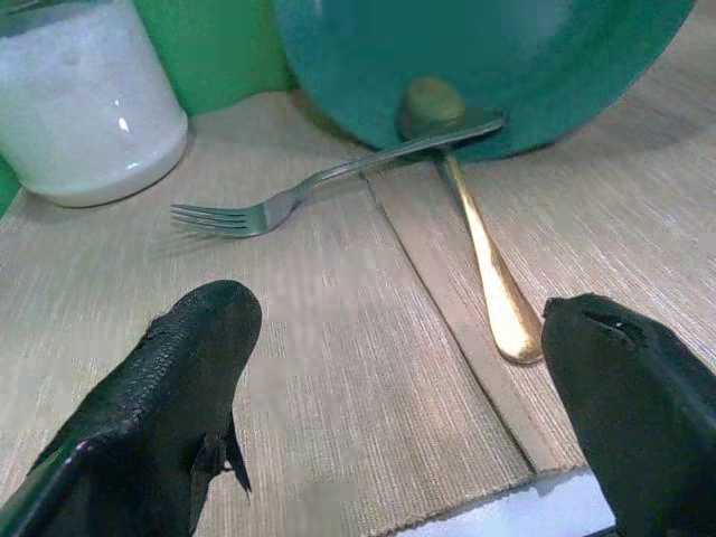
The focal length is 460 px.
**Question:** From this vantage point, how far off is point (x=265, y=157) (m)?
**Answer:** About 0.294 meters from the camera.

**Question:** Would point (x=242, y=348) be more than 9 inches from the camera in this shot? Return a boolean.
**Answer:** False

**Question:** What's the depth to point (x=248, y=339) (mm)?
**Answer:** The depth is 96 millimeters.

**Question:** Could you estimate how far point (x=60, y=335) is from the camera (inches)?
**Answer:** Maybe 8.6 inches.

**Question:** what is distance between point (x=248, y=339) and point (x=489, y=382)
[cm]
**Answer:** Roughly 10.1 centimeters in a straight line.

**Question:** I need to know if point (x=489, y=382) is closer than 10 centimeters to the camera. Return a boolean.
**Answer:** False

